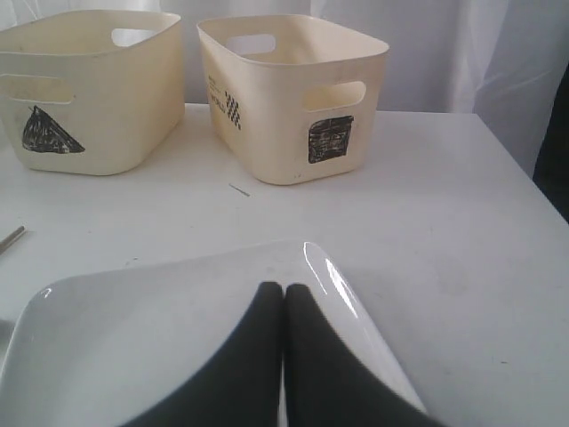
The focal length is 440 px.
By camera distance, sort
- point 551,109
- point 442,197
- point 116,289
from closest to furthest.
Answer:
point 116,289 < point 442,197 < point 551,109

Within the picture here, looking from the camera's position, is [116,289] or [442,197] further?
[442,197]

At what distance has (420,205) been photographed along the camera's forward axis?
50.3 cm

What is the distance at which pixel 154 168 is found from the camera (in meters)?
0.575

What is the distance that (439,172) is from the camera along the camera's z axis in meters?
0.569

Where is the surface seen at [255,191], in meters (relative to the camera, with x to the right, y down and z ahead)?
(-0.034, -0.004, 0.525)

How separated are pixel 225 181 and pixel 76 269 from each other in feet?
0.659

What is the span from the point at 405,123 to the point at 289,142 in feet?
0.974

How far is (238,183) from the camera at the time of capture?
54.1 cm

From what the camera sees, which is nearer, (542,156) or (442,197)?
(442,197)

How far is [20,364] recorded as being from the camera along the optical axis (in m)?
0.310

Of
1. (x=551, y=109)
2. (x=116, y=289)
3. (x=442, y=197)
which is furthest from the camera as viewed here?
(x=551, y=109)

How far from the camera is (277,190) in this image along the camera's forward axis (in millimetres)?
527

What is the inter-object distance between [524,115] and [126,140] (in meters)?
0.657

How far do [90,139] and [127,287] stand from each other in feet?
0.742

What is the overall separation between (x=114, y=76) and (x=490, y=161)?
48.5cm

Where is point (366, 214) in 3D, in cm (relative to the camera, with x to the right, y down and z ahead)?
(9.2, 2.2, 48.4)

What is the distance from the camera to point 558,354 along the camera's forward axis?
1.078 feet

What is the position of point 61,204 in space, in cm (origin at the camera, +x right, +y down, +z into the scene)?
(-25.1, 1.0, 50.1)

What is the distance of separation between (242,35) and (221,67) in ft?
0.490

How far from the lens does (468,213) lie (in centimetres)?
48.7

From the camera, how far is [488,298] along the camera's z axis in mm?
377

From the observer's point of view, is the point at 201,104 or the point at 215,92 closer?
the point at 215,92
